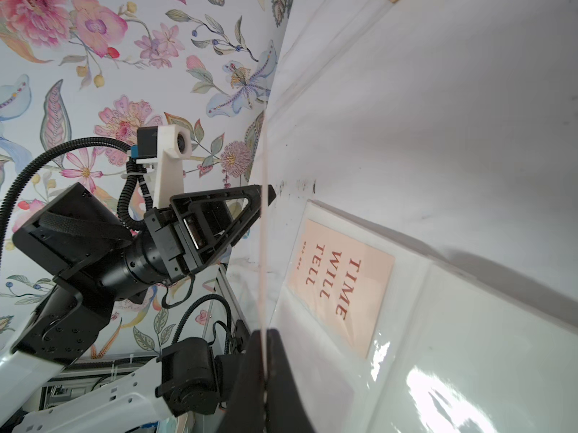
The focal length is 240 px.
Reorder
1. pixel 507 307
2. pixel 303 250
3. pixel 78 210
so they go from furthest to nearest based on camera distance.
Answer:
1. pixel 303 250
2. pixel 78 210
3. pixel 507 307

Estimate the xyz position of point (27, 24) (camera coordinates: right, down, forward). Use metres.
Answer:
(-0.479, -0.328, 0.382)

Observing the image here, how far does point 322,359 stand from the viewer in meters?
0.283

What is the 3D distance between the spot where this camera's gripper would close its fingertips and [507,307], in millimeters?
156

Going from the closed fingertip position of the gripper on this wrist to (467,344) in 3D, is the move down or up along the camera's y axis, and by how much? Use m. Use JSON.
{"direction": "down", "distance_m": 0.032}

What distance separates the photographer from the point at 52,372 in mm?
210

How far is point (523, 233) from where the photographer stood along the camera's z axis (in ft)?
0.556

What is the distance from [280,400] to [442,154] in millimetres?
221

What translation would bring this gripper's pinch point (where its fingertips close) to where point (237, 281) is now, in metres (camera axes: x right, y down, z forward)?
(-0.112, 0.092, 0.460)

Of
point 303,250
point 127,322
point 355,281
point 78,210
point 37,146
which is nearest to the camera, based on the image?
point 78,210

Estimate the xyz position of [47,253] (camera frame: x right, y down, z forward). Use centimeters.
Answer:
(-19.7, 2.8, 17.8)

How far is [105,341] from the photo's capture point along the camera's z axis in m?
0.590

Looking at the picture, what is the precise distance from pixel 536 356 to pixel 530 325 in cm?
1.5

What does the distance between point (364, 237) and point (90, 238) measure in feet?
0.842

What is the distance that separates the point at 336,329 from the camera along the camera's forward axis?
0.270m

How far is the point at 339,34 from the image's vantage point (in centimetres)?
37.0

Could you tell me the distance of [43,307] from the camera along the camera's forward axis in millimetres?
205

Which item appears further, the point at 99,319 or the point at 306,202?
the point at 306,202

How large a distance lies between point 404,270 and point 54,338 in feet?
1.030

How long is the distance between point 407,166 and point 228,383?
37.4cm

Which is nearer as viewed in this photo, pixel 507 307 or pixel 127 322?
pixel 507 307

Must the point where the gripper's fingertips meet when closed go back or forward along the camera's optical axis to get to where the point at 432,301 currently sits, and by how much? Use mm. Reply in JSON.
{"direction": "forward", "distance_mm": 100}

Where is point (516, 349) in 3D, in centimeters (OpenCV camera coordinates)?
(13.0, 7.2, 15.9)

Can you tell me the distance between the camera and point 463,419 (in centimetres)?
17.4

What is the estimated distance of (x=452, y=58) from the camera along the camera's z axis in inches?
8.80

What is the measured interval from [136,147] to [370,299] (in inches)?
10.39

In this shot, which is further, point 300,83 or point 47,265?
point 300,83
